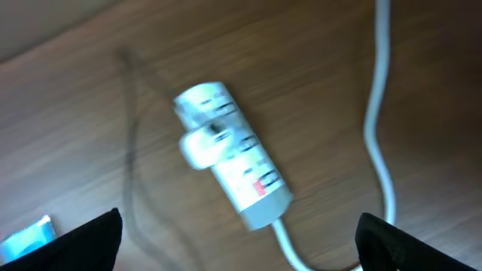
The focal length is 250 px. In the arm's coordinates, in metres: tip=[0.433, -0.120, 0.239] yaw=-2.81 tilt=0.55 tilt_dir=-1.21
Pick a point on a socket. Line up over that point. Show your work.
Socket: pixel (234, 170)
Spot straight below the gripper: (242, 182)
Error right in the picture ≈ -0.011 m
Error up in the picture ≈ 0.015 m
Picture right, in the arm's axes = (cos(yaw), sin(yaw)) = (cos(-2.81), sin(-2.81)) = (-0.946, -0.326)
Picture up, in the arm's axes = (-sin(yaw), cos(yaw)) = (0.326, -0.946)
Move = error right × picture right + error up × picture up = -0.011 × (-0.946, -0.326) + 0.015 × (0.326, -0.946) = (0.015, -0.011) m
Target = tip + move = (0.433, -0.120) + (0.015, -0.011) = (0.448, -0.131) m
Length of the move = √(0.015² + (-0.011)²) = 0.019 m
Lined up before moving (within 0.02 m)? 0.019 < 0.02, so yes
